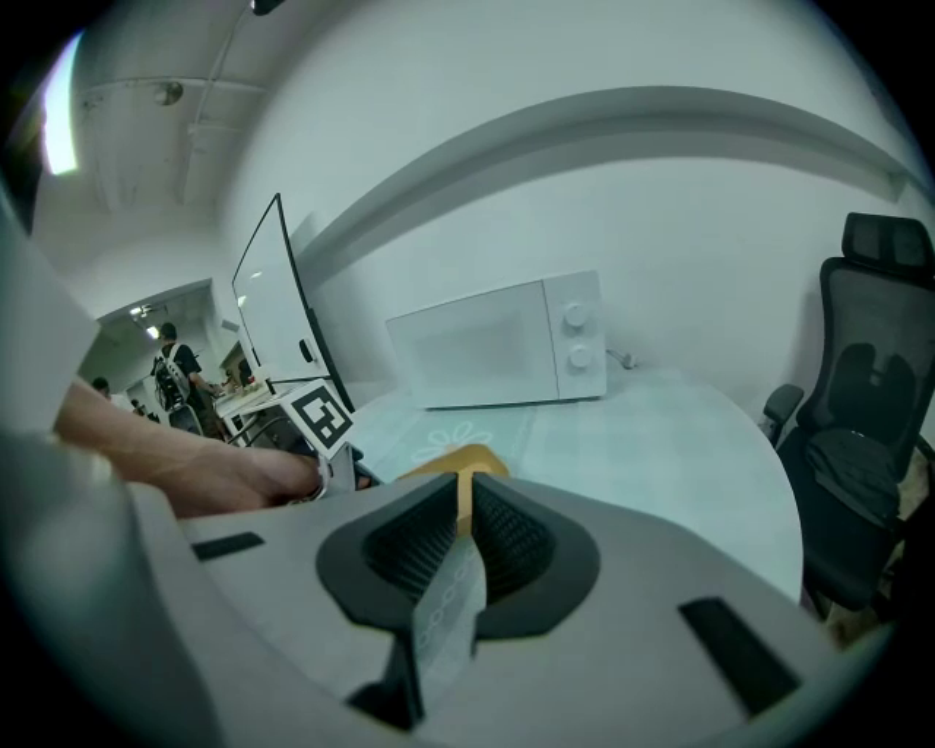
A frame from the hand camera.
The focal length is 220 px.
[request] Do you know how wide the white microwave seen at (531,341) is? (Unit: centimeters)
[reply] About 23.7 cm across.
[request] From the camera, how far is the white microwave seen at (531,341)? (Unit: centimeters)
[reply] About 40.6 cm.
